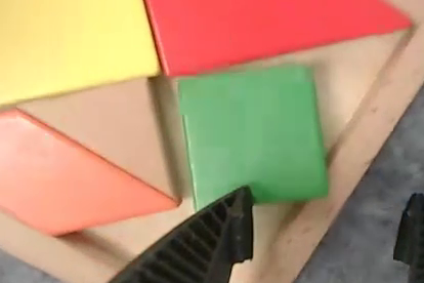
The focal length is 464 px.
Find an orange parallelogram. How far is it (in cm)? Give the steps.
Location: (54, 177)
Edge pixels: (27, 225), (76, 141)
Apparent size = √((76 - 27)² + (225 - 141)²) = 97 px
Actual size ≈ 2.7 cm
Distance from the camera = focal length · actual size / apparent size = 464 · 2.7 / 97 = 12.9 cm
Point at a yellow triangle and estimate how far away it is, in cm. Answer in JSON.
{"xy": [54, 8], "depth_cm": 12.1}
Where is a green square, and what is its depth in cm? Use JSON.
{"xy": [250, 132], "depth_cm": 13.1}
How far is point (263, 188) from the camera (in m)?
0.13
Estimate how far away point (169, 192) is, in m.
0.13
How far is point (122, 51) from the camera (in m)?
0.12
